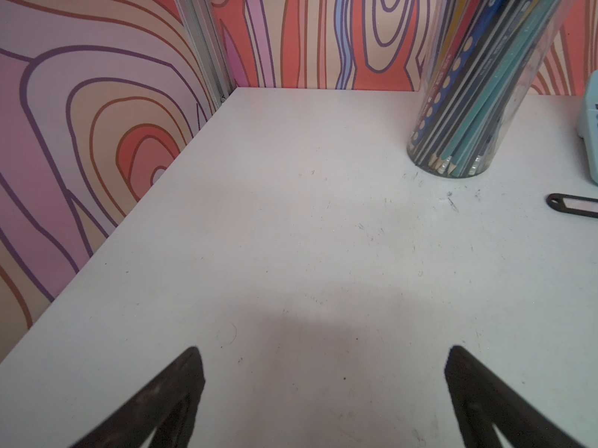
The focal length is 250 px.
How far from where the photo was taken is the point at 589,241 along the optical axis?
173 mm

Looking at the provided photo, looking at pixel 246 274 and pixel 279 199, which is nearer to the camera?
pixel 246 274

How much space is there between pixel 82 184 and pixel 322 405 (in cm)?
29.6

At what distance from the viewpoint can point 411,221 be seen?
210mm

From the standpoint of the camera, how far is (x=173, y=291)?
0.206 metres

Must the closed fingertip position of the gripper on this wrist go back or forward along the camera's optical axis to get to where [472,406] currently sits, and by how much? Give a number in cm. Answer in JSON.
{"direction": "back", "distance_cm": 1.9}

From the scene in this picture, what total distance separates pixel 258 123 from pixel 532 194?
31.9cm

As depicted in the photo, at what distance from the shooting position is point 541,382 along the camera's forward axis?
13.0 centimetres

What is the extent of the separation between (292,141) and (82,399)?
27.3 cm

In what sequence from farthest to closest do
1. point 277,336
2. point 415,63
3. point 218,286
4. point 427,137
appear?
point 415,63, point 427,137, point 218,286, point 277,336

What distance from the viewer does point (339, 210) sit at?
0.756 ft

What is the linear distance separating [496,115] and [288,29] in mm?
314

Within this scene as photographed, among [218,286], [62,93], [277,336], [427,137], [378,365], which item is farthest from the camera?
[62,93]

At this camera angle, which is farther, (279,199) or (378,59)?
(378,59)

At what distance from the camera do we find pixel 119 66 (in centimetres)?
29.2

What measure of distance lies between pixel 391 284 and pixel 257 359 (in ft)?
0.337

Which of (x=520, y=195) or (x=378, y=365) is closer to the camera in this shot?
(x=378, y=365)

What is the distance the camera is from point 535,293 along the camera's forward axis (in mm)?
158

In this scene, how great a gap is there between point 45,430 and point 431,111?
1.111 feet

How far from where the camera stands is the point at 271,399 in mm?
150

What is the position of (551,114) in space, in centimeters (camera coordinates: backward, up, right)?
(-27.4, 12.5, 30.8)

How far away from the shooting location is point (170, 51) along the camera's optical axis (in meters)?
0.346

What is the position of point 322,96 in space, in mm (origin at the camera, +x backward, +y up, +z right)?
(-372, 180, 37)

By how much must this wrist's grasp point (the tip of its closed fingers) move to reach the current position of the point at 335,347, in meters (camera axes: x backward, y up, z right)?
(-0.065, -0.025, 0.014)

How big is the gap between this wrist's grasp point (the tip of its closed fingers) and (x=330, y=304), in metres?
0.084

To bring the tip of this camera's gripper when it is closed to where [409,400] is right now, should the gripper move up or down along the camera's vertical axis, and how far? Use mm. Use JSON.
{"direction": "down", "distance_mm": 44}

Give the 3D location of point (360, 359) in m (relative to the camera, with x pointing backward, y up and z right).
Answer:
(-0.154, -0.079, 0.039)
